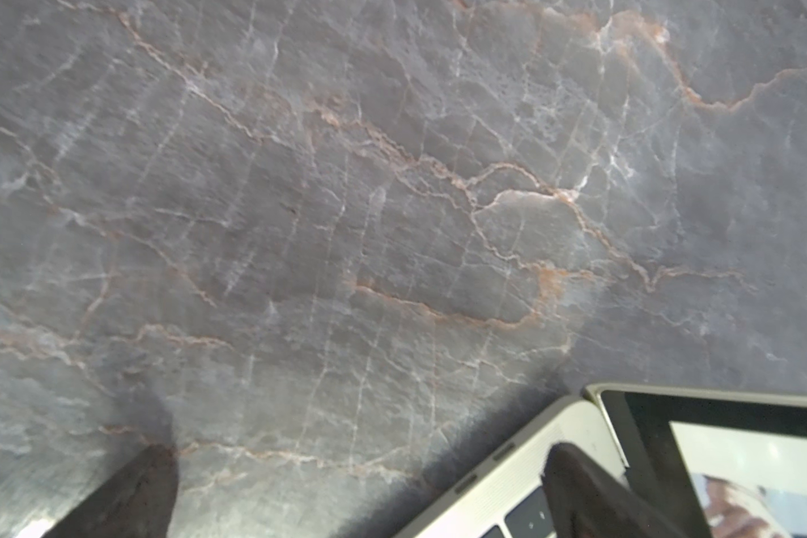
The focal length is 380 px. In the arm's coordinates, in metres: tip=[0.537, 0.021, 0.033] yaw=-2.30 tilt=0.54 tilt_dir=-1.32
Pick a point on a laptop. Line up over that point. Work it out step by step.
Laptop: at (764, 473)
Spot straight below the gripper: (335, 438)
Offset right in the image: about 0.101 m
Offset up in the image: about -0.004 m
Image right, in the arm's axes = (cos(yaw), sin(yaw)) = (cos(-2.30), sin(-2.30)) = (-0.666, -0.746)
Image up, in the arm's axes = (-sin(yaw), cos(yaw)) = (0.746, -0.666)
Move = offset right * image right + offset up * image up = 0.101 * (-0.666, -0.746) + (-0.004) * (0.746, -0.666) = (-0.070, -0.073) m
Goal = tip + move = (0.537, 0.021) + (-0.070, -0.073) = (0.467, -0.052) m
Length of the move = sqrt((-0.070)^2 + (-0.073)^2) = 0.101 m
Already lined up (within 0.02 m)? 0.101 >= 0.02, so no
